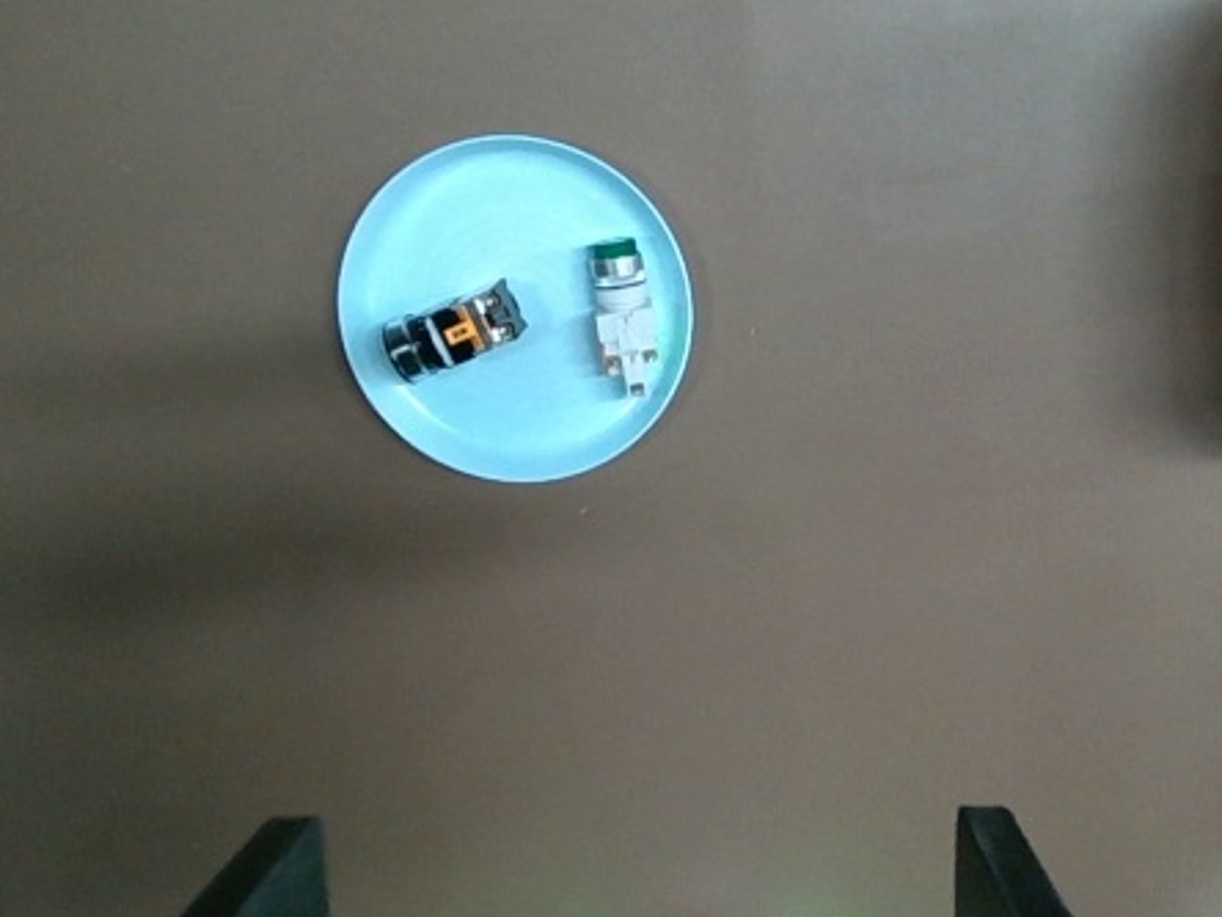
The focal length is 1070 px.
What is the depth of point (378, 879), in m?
0.68
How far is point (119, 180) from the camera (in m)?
0.55
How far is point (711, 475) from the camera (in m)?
0.61
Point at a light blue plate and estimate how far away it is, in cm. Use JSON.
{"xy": [502, 205], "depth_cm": 55.6}
